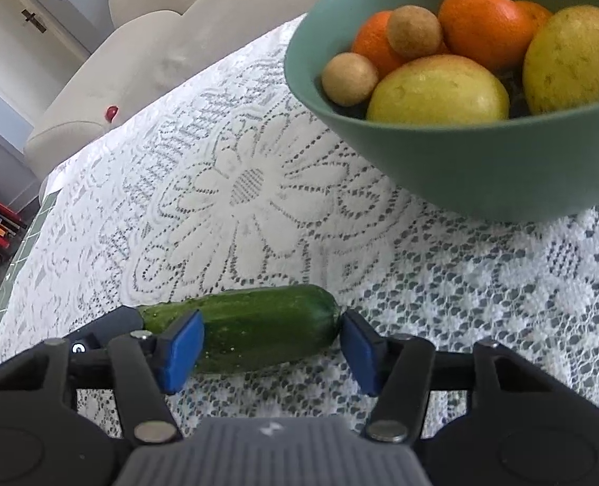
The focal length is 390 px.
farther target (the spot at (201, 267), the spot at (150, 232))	The spot at (150, 232)
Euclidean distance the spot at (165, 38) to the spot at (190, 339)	34 inches
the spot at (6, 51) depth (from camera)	73 inches
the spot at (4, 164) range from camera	77 inches
